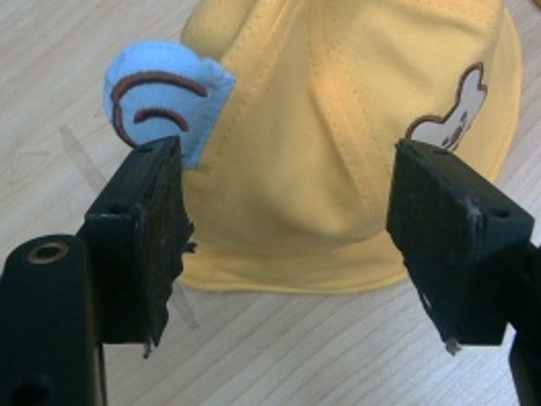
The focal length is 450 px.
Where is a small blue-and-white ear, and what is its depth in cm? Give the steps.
Pixel: (169, 87)
Opposite edges: (108, 72), (214, 122)
Size in the image = √((214 - 108)² + (122 - 72)²) = 117 px
Actual size ≈ 3.6 cm
Depth = focal length × actual size / size in the image = 450 × 3.6 / 117 = 13.8 cm
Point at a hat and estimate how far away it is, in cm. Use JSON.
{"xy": [350, 54], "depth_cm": 15.3}
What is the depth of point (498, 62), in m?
0.226
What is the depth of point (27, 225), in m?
0.270
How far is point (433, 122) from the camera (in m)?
0.152
